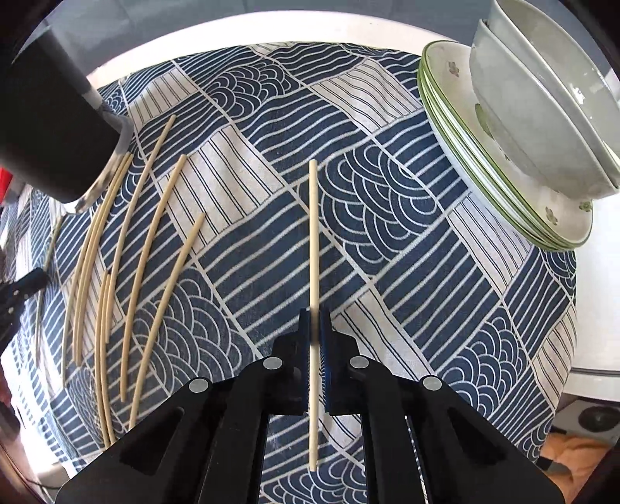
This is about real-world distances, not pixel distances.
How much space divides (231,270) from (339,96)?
0.156 metres

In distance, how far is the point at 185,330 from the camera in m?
0.128

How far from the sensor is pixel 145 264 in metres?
0.135

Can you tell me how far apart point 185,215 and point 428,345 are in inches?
6.91

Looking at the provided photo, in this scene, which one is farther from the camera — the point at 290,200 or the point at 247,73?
the point at 247,73

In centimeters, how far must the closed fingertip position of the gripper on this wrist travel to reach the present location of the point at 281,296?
2.2

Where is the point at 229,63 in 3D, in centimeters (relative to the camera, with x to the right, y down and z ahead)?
(-8.0, -19.8, 17.3)

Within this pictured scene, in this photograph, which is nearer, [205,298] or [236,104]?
[205,298]

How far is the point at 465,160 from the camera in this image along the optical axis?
0.110m

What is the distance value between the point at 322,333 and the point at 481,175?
121mm

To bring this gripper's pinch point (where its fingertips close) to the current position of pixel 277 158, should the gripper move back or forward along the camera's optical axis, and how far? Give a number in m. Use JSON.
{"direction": "forward", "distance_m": 0.019}

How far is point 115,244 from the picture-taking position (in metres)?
0.139

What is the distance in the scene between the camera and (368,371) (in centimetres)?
7.2

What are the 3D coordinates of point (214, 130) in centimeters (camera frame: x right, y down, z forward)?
(-7.3, -9.8, 15.4)

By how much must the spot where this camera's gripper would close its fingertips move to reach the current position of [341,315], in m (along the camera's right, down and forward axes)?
(0.017, -0.005, 0.000)

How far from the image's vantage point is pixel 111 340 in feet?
0.413

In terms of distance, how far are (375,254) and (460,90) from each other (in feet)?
0.531

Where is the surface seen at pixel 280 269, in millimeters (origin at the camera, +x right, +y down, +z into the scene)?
(-16, 7, 135)

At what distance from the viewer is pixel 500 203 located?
10.3 centimetres

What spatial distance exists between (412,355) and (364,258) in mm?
66

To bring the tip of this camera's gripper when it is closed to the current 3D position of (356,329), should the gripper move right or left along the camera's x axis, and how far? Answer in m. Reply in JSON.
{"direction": "right", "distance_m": 0.025}

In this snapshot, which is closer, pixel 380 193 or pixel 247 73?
pixel 380 193

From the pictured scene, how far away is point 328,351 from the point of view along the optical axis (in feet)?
0.280

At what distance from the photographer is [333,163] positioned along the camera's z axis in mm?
147

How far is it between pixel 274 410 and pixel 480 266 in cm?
15.3
